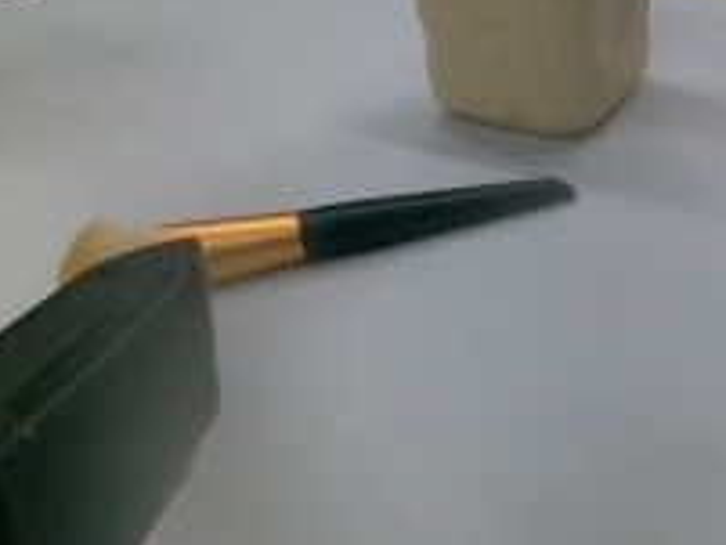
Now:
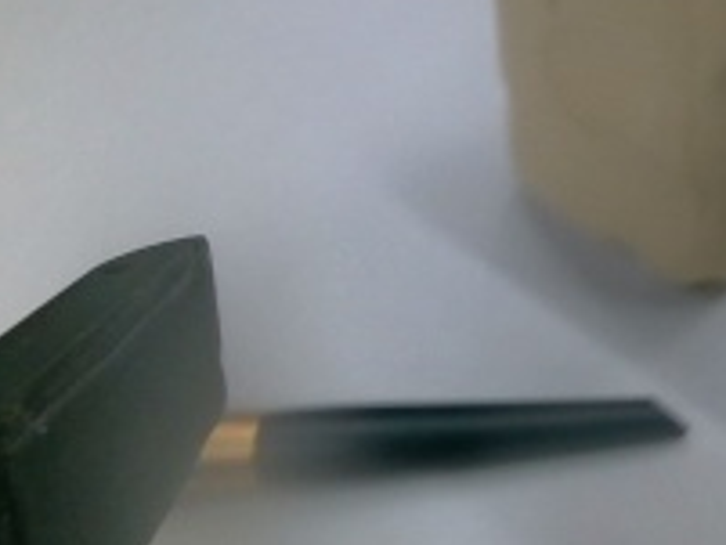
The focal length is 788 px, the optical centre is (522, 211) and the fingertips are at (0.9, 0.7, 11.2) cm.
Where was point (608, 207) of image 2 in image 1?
[502, 86]
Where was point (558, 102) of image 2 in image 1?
[461, 17]
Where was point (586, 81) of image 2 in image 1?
out of view
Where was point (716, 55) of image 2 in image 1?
out of view
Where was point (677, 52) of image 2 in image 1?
out of view
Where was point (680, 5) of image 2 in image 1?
out of view
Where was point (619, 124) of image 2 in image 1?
[499, 12]
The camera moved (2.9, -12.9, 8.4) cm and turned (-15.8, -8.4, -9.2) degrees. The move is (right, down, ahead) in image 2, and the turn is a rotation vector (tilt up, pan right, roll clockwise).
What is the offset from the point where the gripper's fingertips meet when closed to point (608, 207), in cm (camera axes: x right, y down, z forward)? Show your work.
Match in image 1: (502, 86)
Lens distortion: small
Without the rotation = (502, 86) rotated by (15.8, 8.4, 9.2) degrees = (663, -147)
Parallax in y = -147 - 207 = -354 px
Pixels from centre = -147 - 211 = -358 px
Depth = (focal length * move down - pixels from centre * move ahead) / parallax = (788 * (-12.9) - (-358) * 8.4) / (-354) = (-10165.2 - (-3007.2)) / (-354) = -7158 / (-354) = 20.2 cm
Right of the camera = (x - centre x) * depth / focal length = (608 - 522) * 20.2 / 788 = 2.2 cm
Down from the camera = (y - centre y) * depth / focal length = (207 - 211) * 20.2 / 788 = -0.1 cm
Offset = (right, down, depth) - fingertips = (2.2, -0.1, 20.2) - (0.9, 0.7, 11.2) = (1.3, -0.8, 9.0) cm
If I closed now, would that point be between the fingertips? no
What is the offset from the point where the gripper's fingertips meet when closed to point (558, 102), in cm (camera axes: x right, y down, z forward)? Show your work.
Match in image 1: (461, 17)
Lens distortion: small
Without the rotation = (461, 17) rotated by (15.8, 8.4, 9.2) degrees = (631, -236)
Parallax in y = -236 - 102 = -338 px
Pixels from centre = -236 - 211 = -447 px
Depth = (focal length * move down - pixels from centre * move ahead) / parallax = (788 * (-12.9) - (-447) * 8.4) / (-338) = (-10165.2 - (-3754.8)) / (-338) = -6410.4 / (-338) = 19.0 cm
Right of the camera = (x - centre x) * depth / focal length = (558 - 522) * 19.0 / 788 = 0.9 cm
Down from the camera = (y - centre y) * depth / focal length = (102 - 211) * 19.0 / 788 = -2.6 cm
Offset = (right, down, depth) - fingertips = (0.9, -2.6, 19.0) - (0.9, 0.7, 11.2) = (0.0, -3.3, 7.8) cm
If I closed now, would that point be between the fingertips? no
